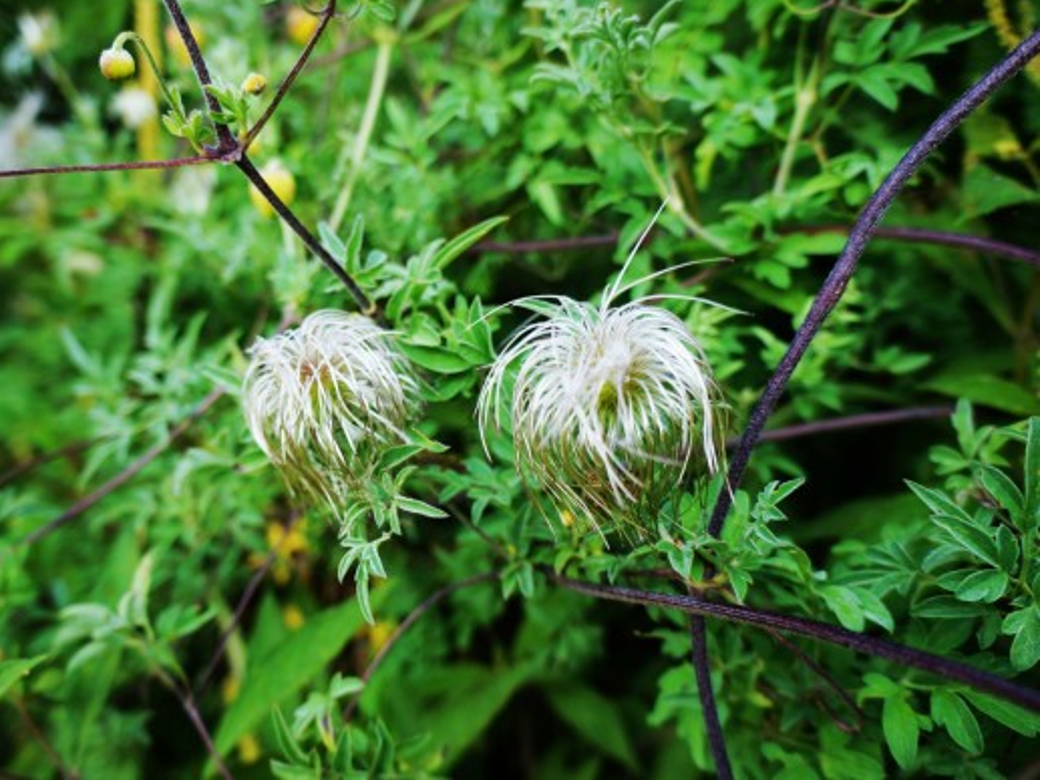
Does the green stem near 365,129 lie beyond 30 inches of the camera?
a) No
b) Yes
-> a
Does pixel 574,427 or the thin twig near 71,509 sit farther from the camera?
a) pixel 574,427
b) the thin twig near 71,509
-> b
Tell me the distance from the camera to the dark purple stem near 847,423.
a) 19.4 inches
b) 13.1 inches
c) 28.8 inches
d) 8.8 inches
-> b
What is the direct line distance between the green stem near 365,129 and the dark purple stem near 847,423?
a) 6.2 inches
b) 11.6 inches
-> a
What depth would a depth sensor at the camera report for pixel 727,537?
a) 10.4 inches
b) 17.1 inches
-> a
